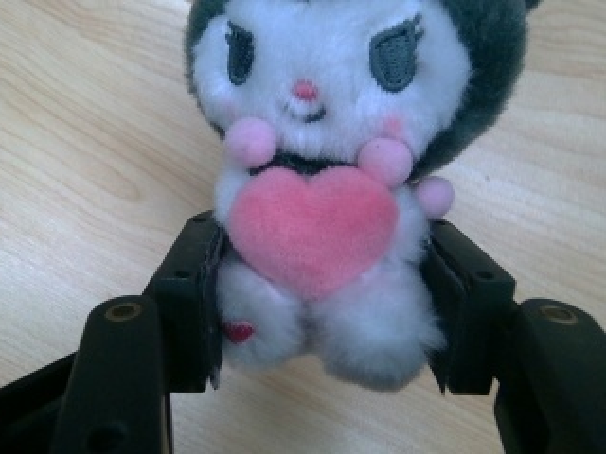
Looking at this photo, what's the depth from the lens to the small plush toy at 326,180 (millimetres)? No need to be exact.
about 70mm
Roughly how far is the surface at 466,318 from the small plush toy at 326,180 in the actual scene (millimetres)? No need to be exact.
about 34mm
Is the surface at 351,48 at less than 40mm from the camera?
no
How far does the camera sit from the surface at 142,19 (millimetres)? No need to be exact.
about 164mm
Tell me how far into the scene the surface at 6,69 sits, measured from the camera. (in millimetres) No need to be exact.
about 158mm
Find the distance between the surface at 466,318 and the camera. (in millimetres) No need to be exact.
about 73mm
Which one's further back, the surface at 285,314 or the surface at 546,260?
the surface at 546,260
